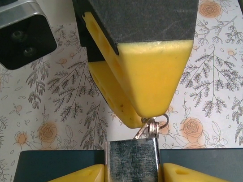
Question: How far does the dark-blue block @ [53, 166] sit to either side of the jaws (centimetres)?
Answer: Left by 4.9 cm.

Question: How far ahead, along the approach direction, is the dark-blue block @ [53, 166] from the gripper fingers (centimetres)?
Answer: 1.1 cm.

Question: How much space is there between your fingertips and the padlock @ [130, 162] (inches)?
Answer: 0.3 in.

